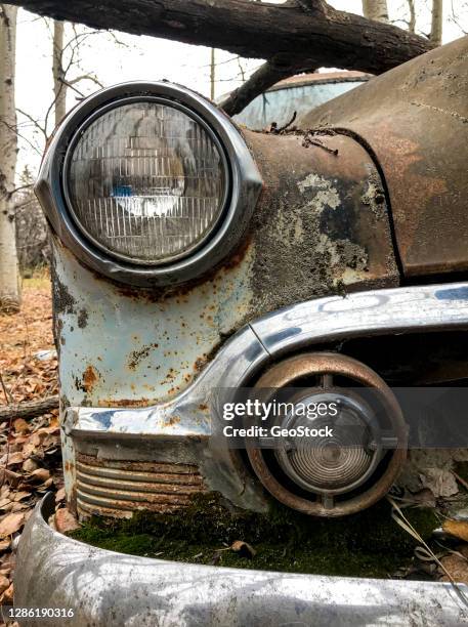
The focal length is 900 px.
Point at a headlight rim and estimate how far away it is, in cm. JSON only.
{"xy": [211, 247], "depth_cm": 95.5}
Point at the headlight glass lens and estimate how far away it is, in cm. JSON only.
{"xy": [146, 181], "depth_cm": 95.6}
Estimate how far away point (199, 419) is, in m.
0.961
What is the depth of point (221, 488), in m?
0.970
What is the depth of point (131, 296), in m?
0.996
